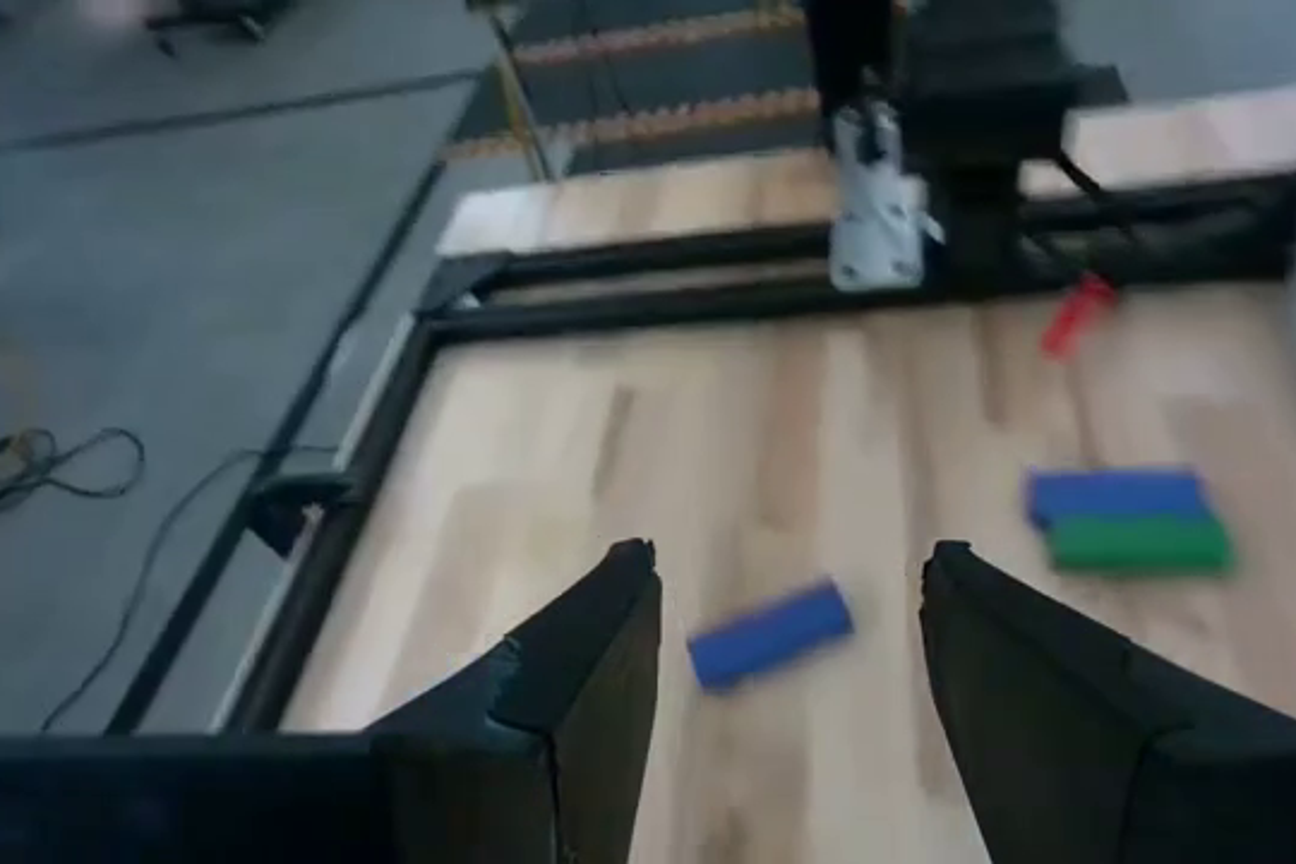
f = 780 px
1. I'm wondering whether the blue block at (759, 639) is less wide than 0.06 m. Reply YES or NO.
YES
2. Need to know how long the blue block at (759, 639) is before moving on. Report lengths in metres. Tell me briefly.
Approximately 0.075 m.
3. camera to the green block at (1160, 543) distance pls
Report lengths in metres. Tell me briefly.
About 0.341 m.
